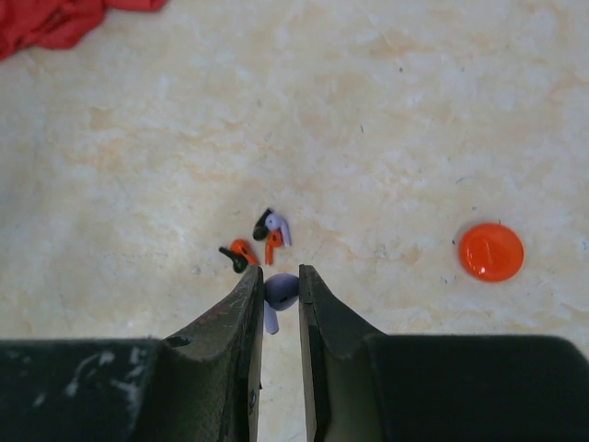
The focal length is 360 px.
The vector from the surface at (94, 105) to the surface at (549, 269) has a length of 47cm.
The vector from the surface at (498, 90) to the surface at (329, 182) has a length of 18cm.
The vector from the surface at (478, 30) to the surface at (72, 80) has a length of 43cm.
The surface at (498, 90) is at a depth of 33cm.
